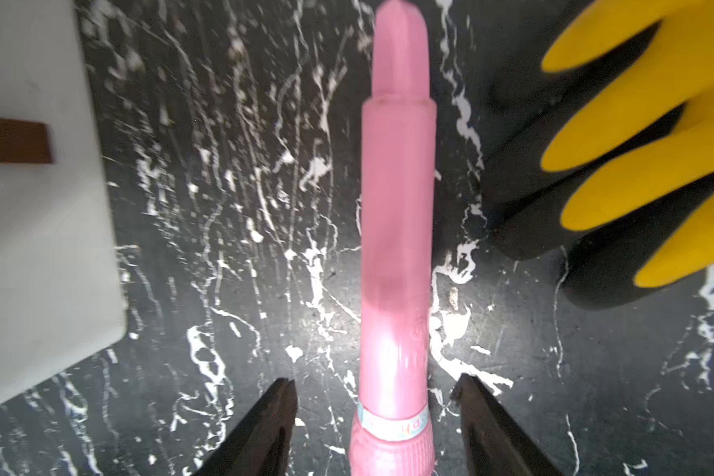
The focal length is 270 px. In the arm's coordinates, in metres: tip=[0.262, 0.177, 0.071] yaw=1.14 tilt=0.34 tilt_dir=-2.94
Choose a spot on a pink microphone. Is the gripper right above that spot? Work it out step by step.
Pink microphone: at (392, 448)
Spot straight below the gripper: (392, 342)
Offset right in the picture ~ 0.001 m
Offset up in the picture ~ -0.048 m
Picture right, in the arm's axes = (cos(yaw), sin(yaw)) = (cos(1.14), sin(1.14)) = (0.418, 0.909)
Picture up, in the arm's axes = (-sin(yaw), cos(yaw)) = (-0.909, 0.418)
Move = offset right * picture right + offset up * picture up = 0.001 * (0.418, 0.909) + (-0.048) * (-0.909, 0.418) = (0.044, -0.019) m
New position = tip + move = (0.262, 0.177) + (0.044, -0.019) = (0.306, 0.158) m
Length of the move = sqrt(0.044**2 + (-0.019)**2) = 0.048 m
Lined up (within 0.02 m)? 0.048 >= 0.02, so no
